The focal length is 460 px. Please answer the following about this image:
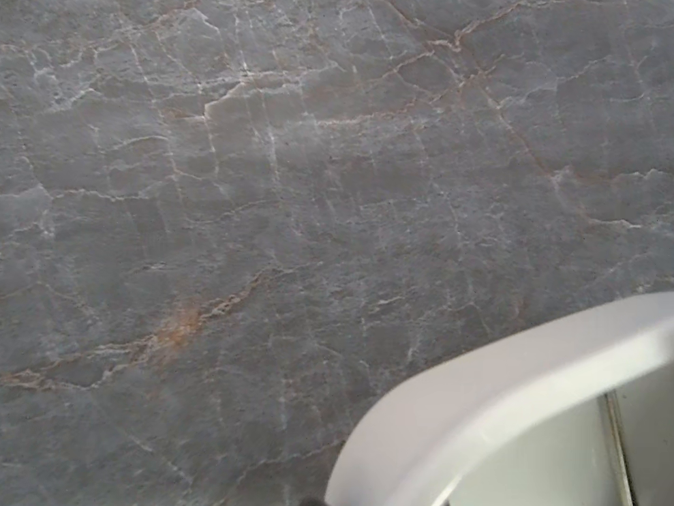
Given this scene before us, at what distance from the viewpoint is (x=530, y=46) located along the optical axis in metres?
0.200

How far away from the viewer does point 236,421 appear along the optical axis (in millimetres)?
149

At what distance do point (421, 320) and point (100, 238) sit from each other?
0.376ft

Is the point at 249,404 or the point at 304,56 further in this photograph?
the point at 304,56

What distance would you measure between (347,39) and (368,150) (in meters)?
0.045

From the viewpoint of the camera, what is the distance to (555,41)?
0.666 feet

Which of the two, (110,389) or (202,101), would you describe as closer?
(110,389)

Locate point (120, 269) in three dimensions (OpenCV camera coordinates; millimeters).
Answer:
(-72, 5, 153)

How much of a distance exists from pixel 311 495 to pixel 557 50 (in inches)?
7.70

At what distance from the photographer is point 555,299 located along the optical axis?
0.178 meters

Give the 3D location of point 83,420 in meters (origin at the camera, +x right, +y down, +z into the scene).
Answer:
(-0.079, 0.049, 0.142)

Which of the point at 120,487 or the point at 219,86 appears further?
the point at 219,86

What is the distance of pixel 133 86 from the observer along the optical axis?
6.53 inches

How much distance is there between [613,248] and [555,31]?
93 millimetres

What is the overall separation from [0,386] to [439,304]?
0.147 m

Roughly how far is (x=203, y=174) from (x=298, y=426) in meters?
0.088

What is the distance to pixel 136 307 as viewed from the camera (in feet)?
0.496

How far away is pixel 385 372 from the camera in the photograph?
0.161m

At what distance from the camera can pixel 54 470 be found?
138mm

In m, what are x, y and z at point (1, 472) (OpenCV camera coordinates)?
(-0.101, 0.062, 0.135)

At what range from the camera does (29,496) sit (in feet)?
0.444
